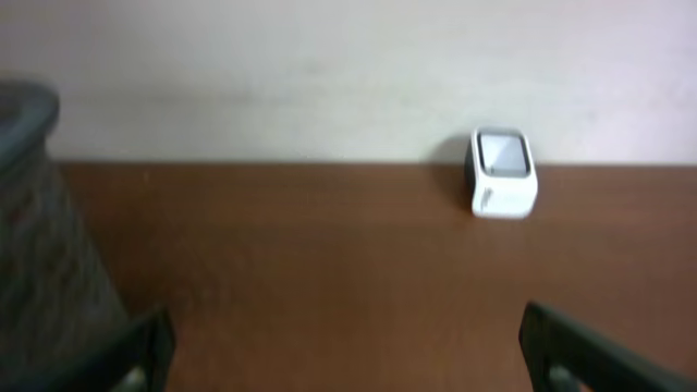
Is the grey basket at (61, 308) located at the right of the gripper, in this picture?
a: No
b: Yes
a: No
Along the approach axis, how far is the grey basket ahead of the jaws?
a: 0.167 m
b: 0.118 m
b: 0.118 m
